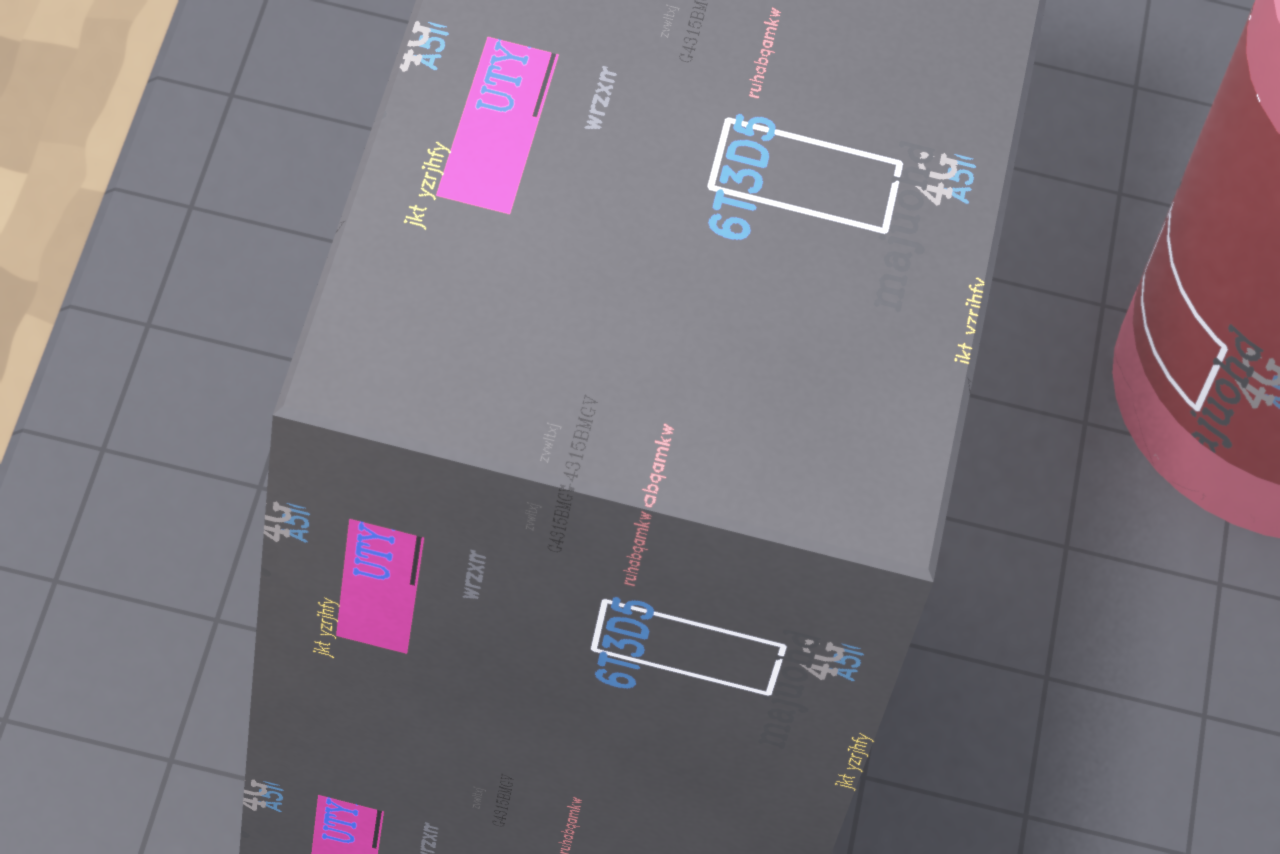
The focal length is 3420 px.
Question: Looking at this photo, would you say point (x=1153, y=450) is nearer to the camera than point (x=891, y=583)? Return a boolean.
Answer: false

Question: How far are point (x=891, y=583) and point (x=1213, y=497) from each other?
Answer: Looks like 11in.

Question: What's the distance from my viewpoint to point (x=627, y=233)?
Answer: 13in.

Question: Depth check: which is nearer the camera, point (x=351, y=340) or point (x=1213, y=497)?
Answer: Point (x=351, y=340), by the look of it.

